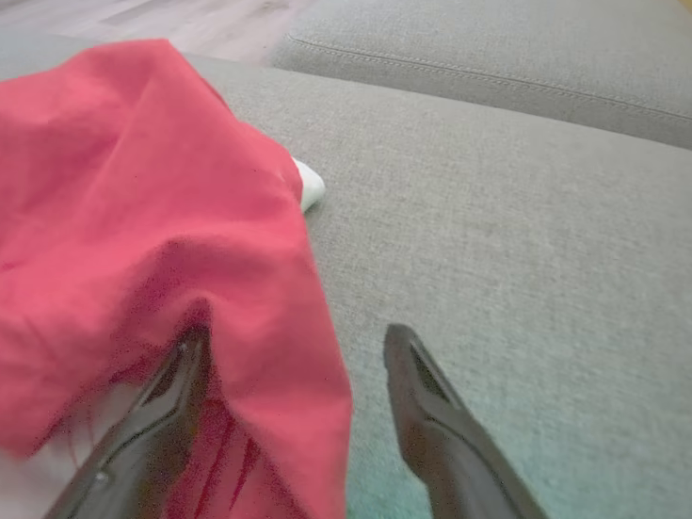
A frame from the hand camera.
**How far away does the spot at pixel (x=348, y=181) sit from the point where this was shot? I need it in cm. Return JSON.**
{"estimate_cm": 21.7}

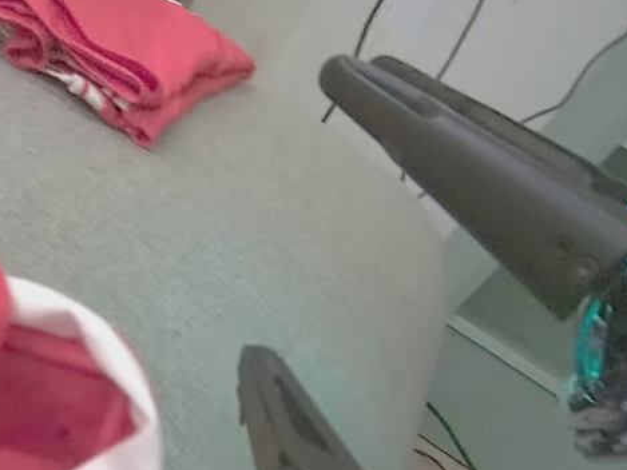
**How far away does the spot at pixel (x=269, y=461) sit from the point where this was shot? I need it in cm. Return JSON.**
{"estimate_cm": 8.7}

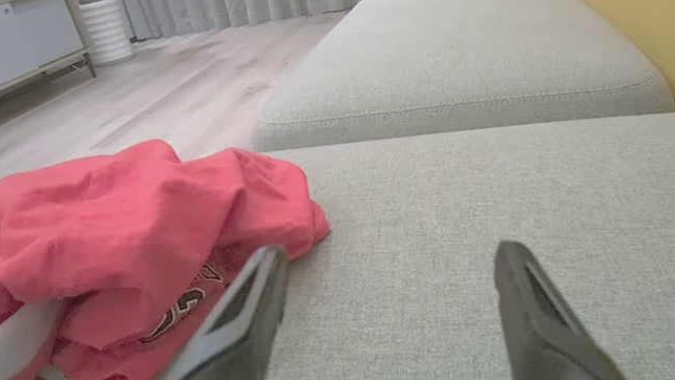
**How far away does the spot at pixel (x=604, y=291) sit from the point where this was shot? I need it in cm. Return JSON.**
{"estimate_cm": 22.4}

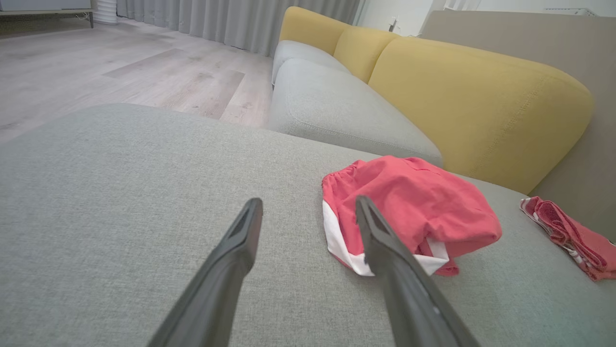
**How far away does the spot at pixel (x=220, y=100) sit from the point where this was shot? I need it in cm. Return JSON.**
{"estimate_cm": 150.0}

